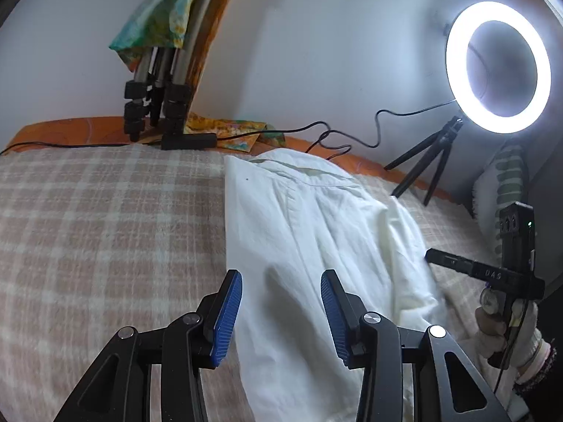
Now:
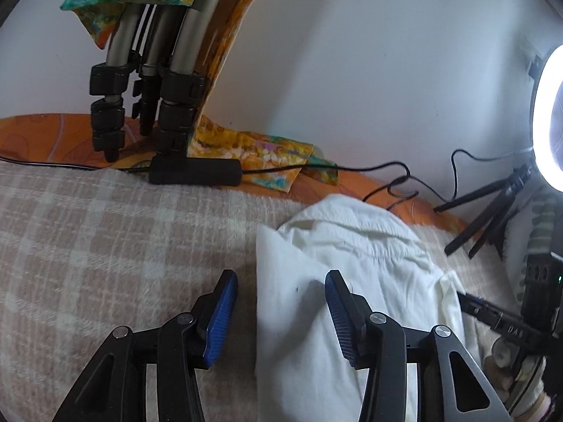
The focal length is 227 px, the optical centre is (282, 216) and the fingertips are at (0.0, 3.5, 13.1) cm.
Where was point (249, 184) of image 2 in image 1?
[223, 148]
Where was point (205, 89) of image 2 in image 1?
[191, 92]
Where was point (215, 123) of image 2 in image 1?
[198, 115]
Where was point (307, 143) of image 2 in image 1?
[261, 122]
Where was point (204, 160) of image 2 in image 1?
[194, 134]
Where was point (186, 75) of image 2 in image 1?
[181, 85]
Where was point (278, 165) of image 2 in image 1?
[241, 134]
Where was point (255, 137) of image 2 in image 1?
[226, 122]
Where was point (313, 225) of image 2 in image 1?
[261, 161]
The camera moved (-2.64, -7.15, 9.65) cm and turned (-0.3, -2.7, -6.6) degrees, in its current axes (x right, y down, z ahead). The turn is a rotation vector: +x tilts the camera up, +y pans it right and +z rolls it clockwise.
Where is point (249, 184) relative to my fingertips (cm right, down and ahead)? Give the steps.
In image 1: (223, 148)
Lens distortion: too large to triangulate
Depth ~ 18.1 cm
Right of the camera = (x - centre x) * depth / focal length = (249 - 282) * 18.1 / 227 = -2.6 cm
Down from the camera = (y - centre y) * depth / focal length = (184 - 216) * 18.1 / 227 = -2.6 cm
From the fingertips = (right, down, depth) - fingertips = (-2.6, -2.6, 18.1) - (0.0, 3.5, 13.1) = (-2.6, -6.1, 5.0) cm
Between the fingers? no
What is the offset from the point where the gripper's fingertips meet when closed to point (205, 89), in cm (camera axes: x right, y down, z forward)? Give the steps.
In image 1: (191, 92)
Lens distortion: too large to triangulate
Depth ~ 12.5 cm
Right of the camera ~ -5.1 cm
Down from the camera ~ -8.3 cm
From the fingertips = (right, down, depth) - fingertips = (-5.1, -8.3, 12.5) - (0.0, 3.5, 13.1) = (-5.1, -11.8, -0.6) cm
Between the fingers? no
